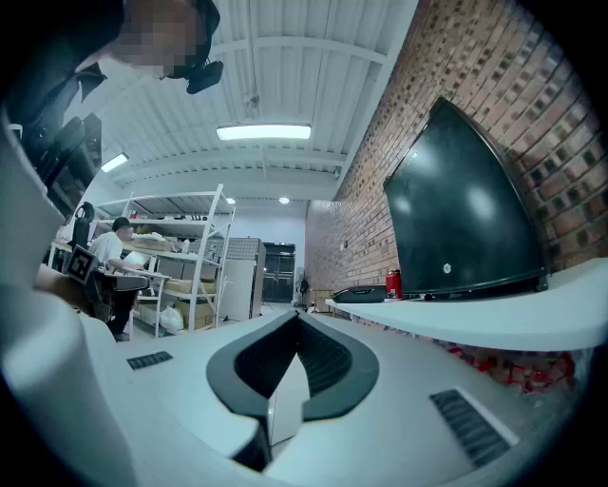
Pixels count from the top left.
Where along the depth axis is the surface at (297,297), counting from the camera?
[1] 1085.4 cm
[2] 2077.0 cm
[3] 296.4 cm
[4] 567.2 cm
[4]
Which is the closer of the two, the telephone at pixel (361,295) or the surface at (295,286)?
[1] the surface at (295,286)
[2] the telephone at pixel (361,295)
[2]
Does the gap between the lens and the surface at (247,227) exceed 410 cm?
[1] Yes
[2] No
[1]
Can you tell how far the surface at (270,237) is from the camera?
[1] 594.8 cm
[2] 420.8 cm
[1]
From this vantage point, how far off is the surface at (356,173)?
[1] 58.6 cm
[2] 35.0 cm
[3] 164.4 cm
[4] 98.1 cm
[3]
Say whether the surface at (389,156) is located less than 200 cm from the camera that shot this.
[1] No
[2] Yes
[2]
